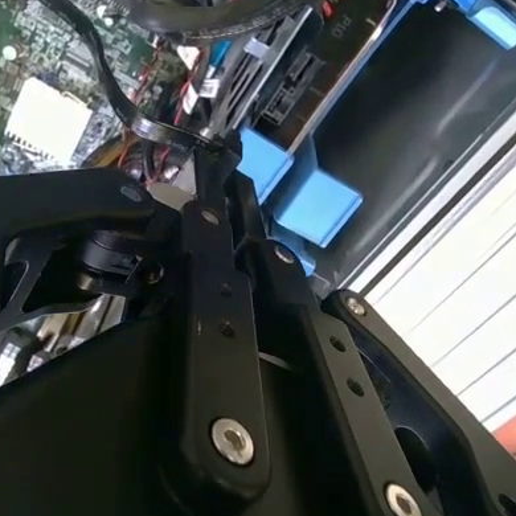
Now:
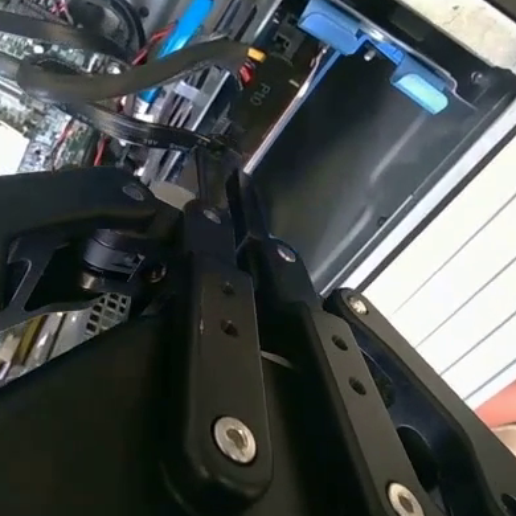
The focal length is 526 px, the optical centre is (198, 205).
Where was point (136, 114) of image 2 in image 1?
[201, 80]
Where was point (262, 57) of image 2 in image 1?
out of view
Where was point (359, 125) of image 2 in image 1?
[422, 87]
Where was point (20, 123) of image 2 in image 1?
[85, 95]
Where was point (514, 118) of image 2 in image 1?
out of view
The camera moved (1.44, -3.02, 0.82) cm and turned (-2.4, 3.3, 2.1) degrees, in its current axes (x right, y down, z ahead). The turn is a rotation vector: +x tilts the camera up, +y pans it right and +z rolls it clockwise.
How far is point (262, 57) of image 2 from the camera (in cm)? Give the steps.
In image 1: out of view, so can't triangulate
Depth ≈ 14.7 cm
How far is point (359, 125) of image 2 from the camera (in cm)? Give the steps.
In image 1: (422, 87)
Lens distortion: small
With the camera's turn undone = (422, 87) rotated by (2.4, -3.3, -2.1) degrees = (384, 59)
Parallax in y = 59 − 125 = -66 px
Pixels from centre = 59 − 205 = -146 px
Depth = (focal length × move down − pixels from centre × move ahead) ÷ parallax = (526 × (-3.02) − (-146) × 0.82) ÷ (-66) = (-1588.52 − (-119.72)) ÷ (-66) = -1468.8 ÷ (-66) = 22.3 cm
